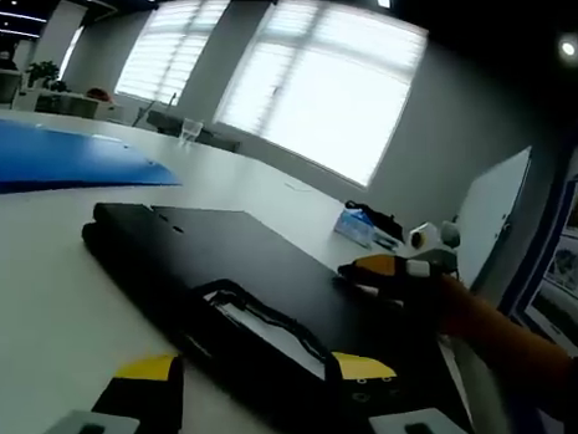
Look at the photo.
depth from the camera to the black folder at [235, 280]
about 18.3cm
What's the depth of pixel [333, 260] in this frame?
about 41.9cm
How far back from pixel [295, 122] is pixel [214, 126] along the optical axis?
about 37.0cm
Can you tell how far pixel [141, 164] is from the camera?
about 39.4cm
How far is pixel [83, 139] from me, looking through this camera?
about 34.4cm
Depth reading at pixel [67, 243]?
about 14.5cm
